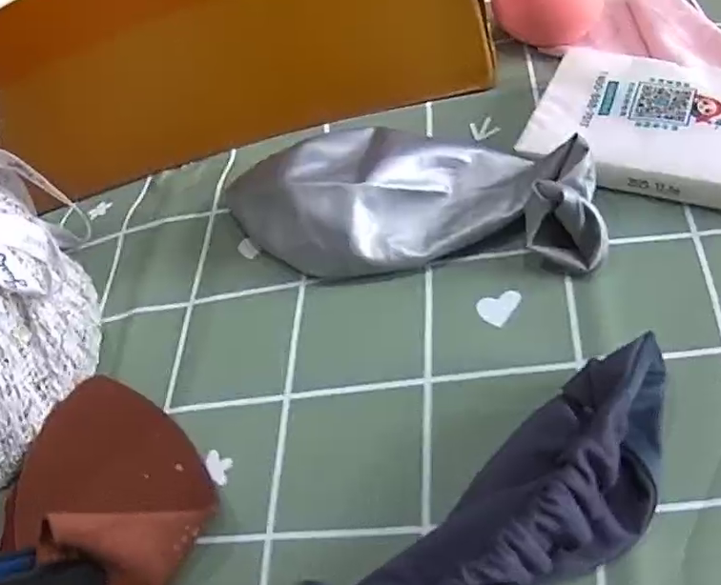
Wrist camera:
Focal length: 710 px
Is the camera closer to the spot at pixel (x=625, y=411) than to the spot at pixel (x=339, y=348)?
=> Yep.
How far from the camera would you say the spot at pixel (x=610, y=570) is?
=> 16.2 cm.
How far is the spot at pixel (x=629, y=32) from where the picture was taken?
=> 30.3 cm.
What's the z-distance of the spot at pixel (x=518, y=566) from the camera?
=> 13.9 cm.
